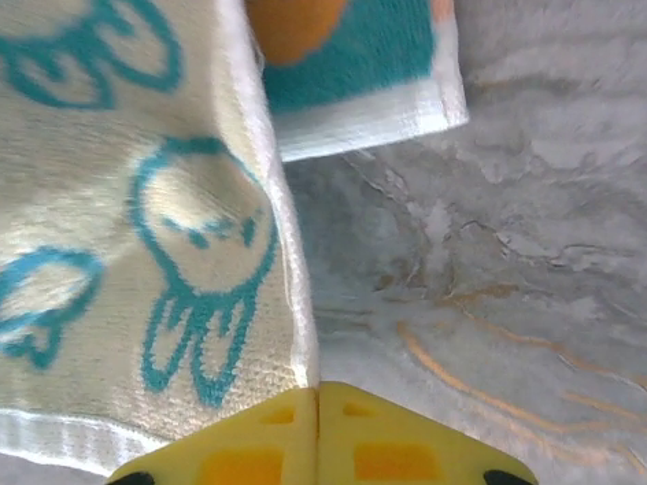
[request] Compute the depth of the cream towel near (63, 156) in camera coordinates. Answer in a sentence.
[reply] The scene depth at the cream towel near (63, 156) is 12.4 cm.
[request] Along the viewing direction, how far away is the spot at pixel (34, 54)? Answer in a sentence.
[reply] The range from the camera to the spot at pixel (34, 54) is 12.0 cm.
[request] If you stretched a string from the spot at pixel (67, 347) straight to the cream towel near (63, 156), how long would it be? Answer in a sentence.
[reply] In the real scene, the spot at pixel (67, 347) and the cream towel near (63, 156) are separated by 5.0 cm, point to point.
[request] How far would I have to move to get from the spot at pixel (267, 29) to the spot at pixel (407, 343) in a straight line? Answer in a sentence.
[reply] A straight line from the spot at pixel (267, 29) to the spot at pixel (407, 343) would be 8.3 cm long.
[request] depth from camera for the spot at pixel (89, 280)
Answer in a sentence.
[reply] The range from the camera to the spot at pixel (89, 280) is 13.5 cm.
